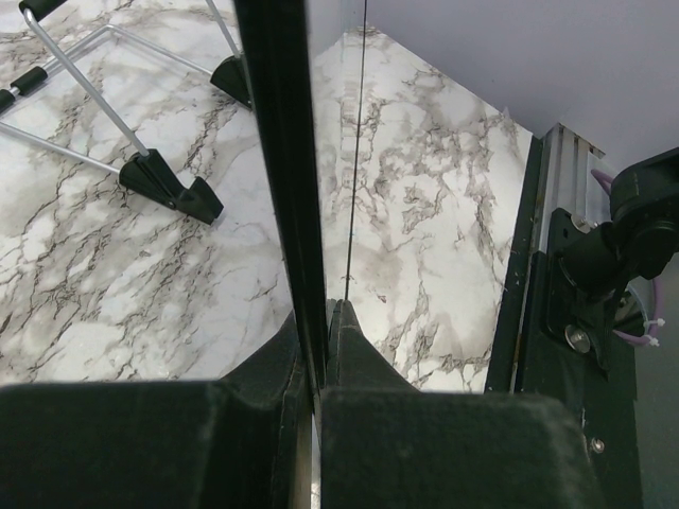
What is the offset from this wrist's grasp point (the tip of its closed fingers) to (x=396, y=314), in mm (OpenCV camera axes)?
(51, 26, 194)

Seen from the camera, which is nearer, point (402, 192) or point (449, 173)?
point (402, 192)

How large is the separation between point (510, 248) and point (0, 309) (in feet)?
1.433

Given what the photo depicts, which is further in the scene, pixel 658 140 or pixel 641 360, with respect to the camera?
pixel 658 140

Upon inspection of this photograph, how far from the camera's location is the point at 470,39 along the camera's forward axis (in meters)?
0.616

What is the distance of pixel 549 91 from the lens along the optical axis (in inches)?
24.57

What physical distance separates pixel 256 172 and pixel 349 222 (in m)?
0.093

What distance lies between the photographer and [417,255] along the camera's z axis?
1.274ft

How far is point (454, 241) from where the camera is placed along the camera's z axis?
16.49 inches

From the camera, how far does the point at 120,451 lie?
0.030 metres

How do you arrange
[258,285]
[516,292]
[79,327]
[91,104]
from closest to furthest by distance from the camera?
1. [79,327]
2. [258,285]
3. [91,104]
4. [516,292]

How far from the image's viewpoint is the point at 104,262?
0.273m

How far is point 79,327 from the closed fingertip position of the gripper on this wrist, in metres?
0.182

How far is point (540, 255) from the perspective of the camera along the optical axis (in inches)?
18.11

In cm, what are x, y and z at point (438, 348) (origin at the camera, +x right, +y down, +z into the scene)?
(8.0, 7.3, 34.2)

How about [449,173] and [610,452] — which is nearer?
[610,452]

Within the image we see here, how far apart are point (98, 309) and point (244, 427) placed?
0.257 m

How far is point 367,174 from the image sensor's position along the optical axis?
0.421 meters

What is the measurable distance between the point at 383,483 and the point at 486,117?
631 millimetres

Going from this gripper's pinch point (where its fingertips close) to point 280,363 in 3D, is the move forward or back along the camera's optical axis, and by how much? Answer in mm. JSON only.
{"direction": "back", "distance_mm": 61}

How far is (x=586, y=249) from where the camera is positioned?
423mm

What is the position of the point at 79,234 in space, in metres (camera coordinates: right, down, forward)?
(-0.177, -0.017, 0.276)

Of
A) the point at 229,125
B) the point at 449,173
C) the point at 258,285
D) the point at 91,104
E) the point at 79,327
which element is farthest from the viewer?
the point at 449,173

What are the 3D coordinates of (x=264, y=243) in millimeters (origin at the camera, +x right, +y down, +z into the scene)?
(-62, -13, 330)

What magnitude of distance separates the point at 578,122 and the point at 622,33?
131 millimetres

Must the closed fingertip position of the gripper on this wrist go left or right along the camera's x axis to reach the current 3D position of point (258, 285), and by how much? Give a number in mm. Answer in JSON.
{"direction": "left", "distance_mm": 56}

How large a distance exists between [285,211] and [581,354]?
0.425 metres
